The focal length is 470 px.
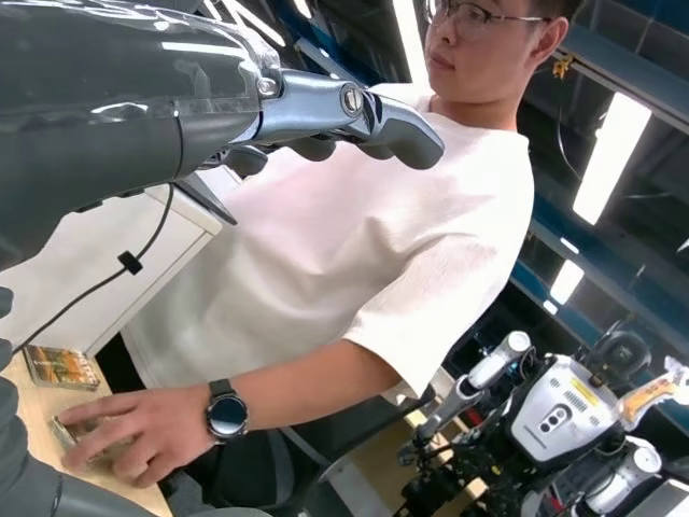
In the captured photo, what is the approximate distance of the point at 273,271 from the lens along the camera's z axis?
2.188ft

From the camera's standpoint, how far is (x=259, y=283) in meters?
0.666

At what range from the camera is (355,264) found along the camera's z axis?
0.632 m

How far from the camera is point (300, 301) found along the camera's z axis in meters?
0.655

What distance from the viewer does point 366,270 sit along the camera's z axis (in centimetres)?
63.1

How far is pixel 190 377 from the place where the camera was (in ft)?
2.266

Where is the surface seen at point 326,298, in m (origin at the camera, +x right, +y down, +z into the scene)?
(-0.026, 0.056, 0.647)

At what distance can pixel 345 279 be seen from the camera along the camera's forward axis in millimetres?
639

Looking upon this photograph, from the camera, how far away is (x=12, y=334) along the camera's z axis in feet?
1.584

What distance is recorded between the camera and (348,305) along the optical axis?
25.29 inches
